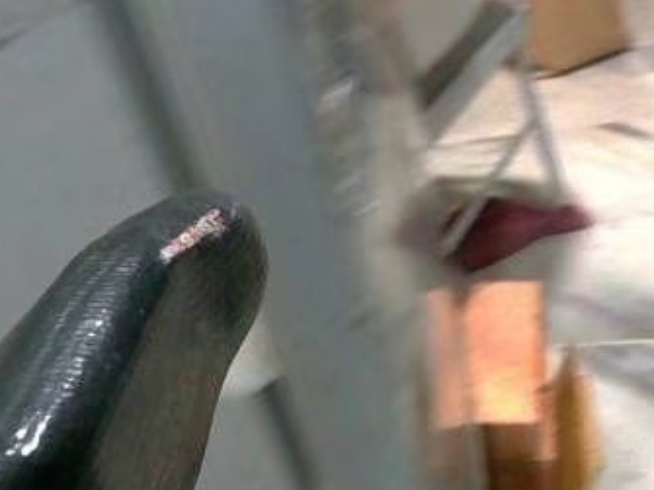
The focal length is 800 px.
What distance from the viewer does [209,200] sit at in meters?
0.10

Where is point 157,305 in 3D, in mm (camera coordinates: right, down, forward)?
(-15, 5, 75)

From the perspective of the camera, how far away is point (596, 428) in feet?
3.11

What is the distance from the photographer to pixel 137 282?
0.07 meters

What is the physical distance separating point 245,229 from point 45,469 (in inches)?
1.64

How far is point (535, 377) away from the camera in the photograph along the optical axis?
31.68 inches

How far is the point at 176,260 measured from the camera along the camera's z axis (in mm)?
80

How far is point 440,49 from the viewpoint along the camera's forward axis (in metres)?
0.96

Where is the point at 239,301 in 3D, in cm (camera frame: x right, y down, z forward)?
(-1.0, 0.7, 9.7)

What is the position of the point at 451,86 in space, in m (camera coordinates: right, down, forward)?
(0.144, -0.182, 0.899)

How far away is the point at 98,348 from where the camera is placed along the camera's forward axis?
0.223 feet

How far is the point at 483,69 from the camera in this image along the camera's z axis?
0.96m

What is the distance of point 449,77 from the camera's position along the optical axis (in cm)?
90.9
